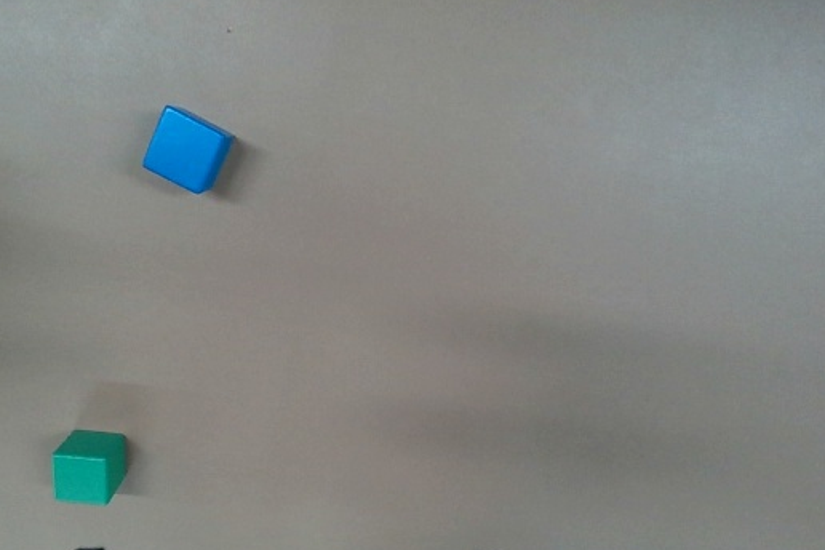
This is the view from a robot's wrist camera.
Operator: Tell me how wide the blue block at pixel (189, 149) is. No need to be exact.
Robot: Approximately 5 centimetres
